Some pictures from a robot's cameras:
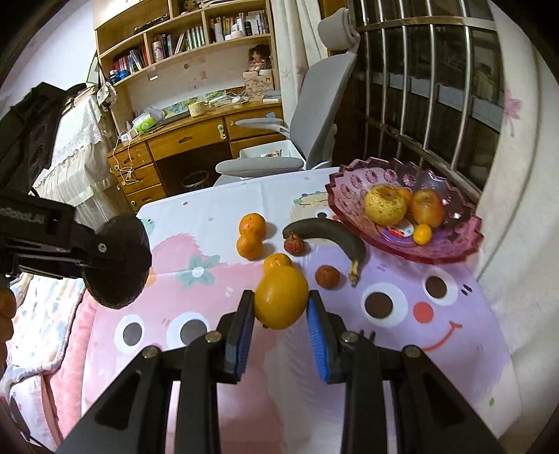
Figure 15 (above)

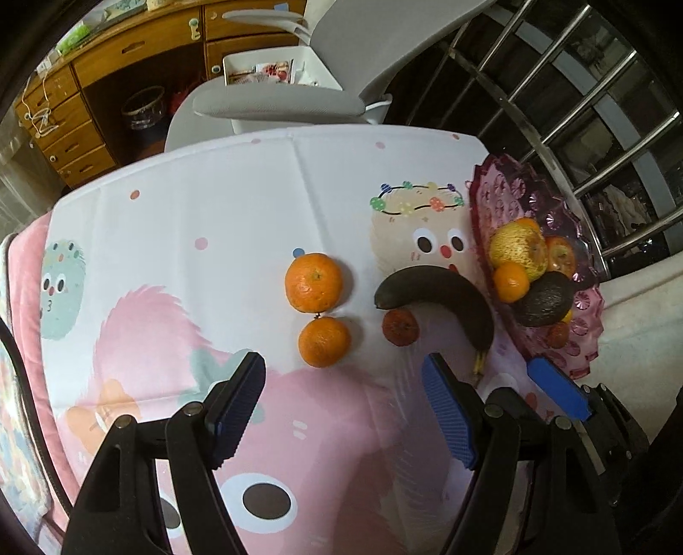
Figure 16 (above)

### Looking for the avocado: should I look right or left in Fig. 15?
left

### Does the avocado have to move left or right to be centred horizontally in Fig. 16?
left

